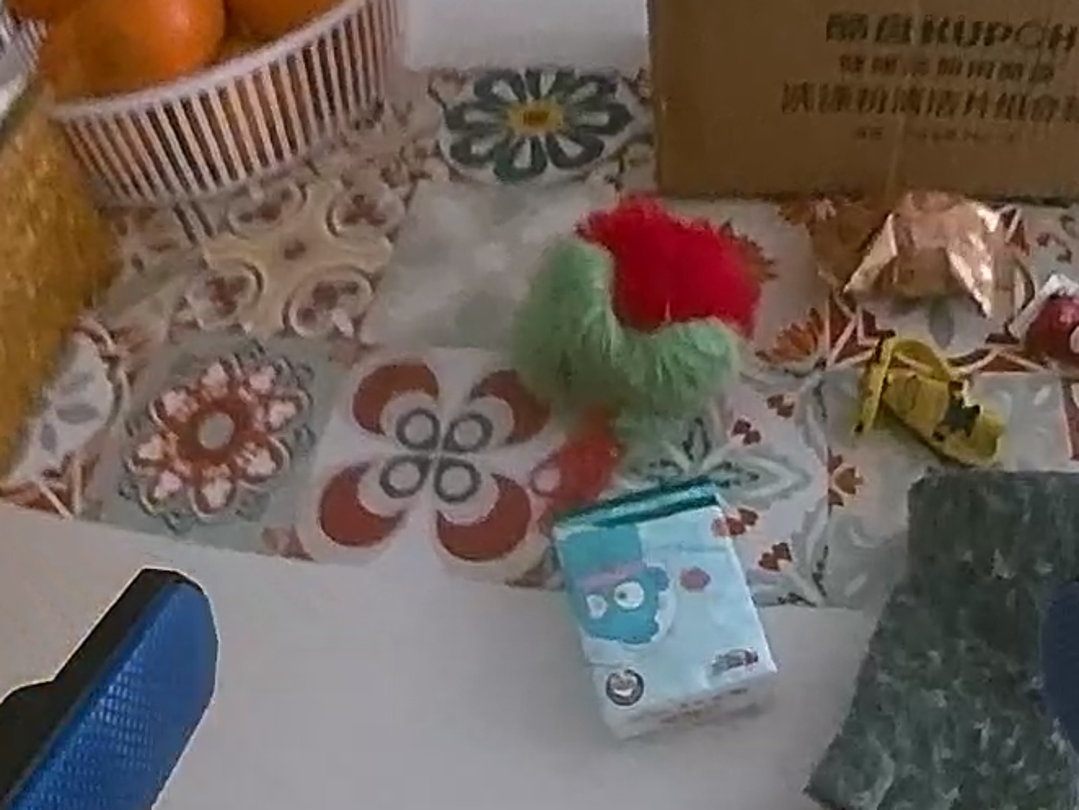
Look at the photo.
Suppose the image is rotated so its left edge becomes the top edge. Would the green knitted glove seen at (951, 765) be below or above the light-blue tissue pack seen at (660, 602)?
below
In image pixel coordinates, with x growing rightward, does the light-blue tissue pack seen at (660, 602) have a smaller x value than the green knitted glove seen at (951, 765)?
yes
